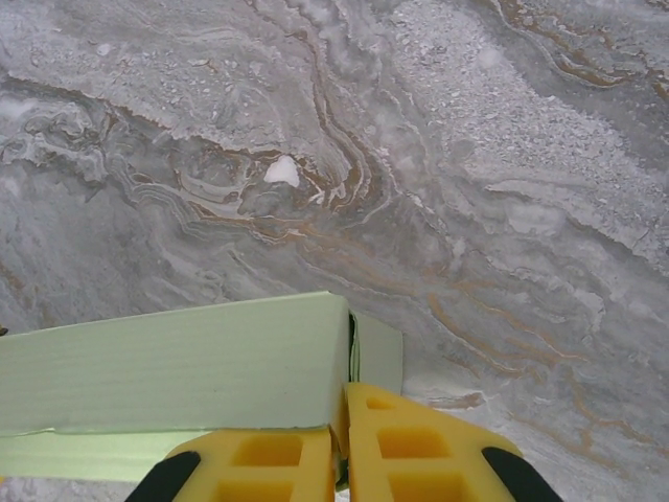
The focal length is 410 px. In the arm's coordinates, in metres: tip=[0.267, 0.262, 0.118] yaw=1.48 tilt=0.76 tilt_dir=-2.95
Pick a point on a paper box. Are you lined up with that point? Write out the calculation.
Paper box: pixel (178, 361)
Where the gripper would land if it went straight down: (395, 388)
Gap right in the picture ≈ -0.036 m
Gap up in the picture ≈ 0.010 m
Picture right, in the arm's axes = (cos(yaw), sin(yaw)) = (cos(1.48), sin(1.48)) = (0.091, 0.996)
Picture up, in the arm's axes = (-sin(yaw), cos(yaw)) = (-0.996, 0.091)
Move = gap right * picture right + gap up * picture up = -0.036 * (0.091, 0.996) + 0.010 * (-0.996, 0.091) = (-0.013, -0.035) m
Goal = tip + move = (0.267, 0.262) + (-0.013, -0.035) = (0.254, 0.227) m
Length of the move = sqrt((-0.013)^2 + (-0.035)^2) = 0.037 m
Lined up (within 0.02 m)? 0.037 >= 0.02, so no
